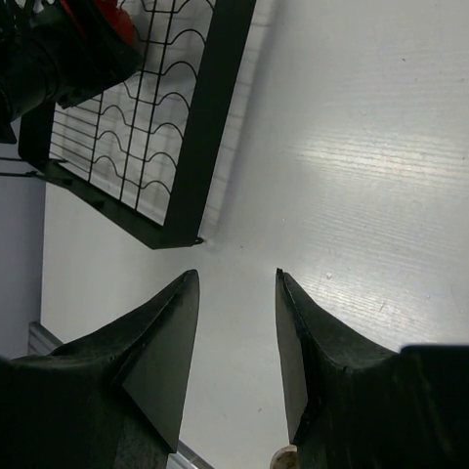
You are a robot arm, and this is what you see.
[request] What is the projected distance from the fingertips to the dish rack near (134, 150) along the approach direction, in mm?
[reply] roughly 322 millimeters
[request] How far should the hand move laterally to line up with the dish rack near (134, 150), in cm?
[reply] left 14.8 centimeters
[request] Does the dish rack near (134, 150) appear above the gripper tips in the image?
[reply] yes
